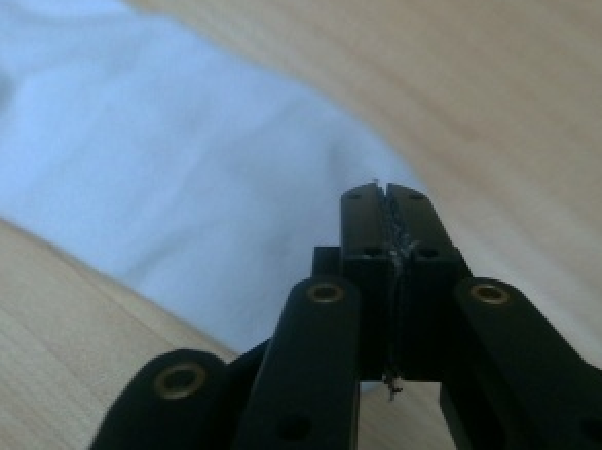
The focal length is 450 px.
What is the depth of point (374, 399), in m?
0.134
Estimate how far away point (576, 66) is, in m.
0.183
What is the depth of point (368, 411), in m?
0.132
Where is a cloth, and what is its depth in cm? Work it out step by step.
Pixel: (146, 148)
Endpoints: (67, 249), (186, 28)
Apparent span = √((186 − 67)² + (249 − 28)²) = 251 px
Actual span ≈ 8.4 cm
Distance = focal length × actual span / apparent span = 450 × 8.4 / 251 = 15.1 cm
